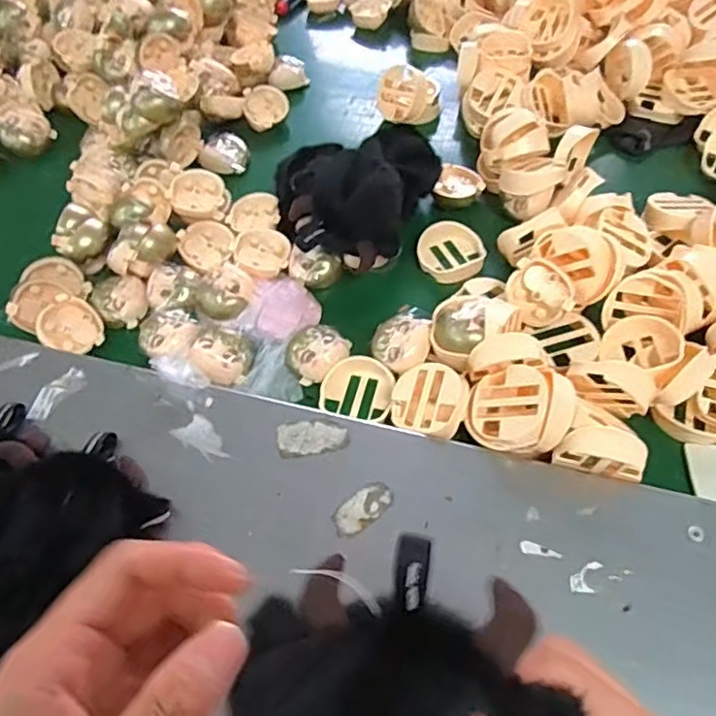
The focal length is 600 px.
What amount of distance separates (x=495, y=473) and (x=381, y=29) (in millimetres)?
600

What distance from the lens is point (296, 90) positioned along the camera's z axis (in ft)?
2.243

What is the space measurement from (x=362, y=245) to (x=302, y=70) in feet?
0.991

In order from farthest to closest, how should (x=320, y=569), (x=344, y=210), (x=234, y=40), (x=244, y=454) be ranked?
(x=234, y=40), (x=344, y=210), (x=244, y=454), (x=320, y=569)

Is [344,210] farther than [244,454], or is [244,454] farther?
[344,210]

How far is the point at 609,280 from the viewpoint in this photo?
0.442 m

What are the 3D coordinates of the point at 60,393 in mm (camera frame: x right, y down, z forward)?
(-217, 26, 441)

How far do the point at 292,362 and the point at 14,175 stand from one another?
1.300 ft

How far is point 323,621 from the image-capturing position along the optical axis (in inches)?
8.31

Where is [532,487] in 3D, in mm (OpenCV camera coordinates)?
(112, 84, 390)

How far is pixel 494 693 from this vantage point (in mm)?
186

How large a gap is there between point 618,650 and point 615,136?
1.558 feet

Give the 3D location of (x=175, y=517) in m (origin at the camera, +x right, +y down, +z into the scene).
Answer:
(-0.116, 0.101, 0.384)

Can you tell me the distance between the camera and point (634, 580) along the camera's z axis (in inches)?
13.90

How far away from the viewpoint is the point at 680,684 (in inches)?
12.64

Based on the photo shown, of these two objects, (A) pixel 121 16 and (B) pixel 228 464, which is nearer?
(B) pixel 228 464

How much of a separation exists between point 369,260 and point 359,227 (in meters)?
0.029

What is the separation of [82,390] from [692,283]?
44.8 cm

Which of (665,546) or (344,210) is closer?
(665,546)

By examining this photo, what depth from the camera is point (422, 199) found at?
1.851 feet

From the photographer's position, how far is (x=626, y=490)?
1.278 feet

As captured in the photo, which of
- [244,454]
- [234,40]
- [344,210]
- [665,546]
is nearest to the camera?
[665,546]

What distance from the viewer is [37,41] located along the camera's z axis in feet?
2.224
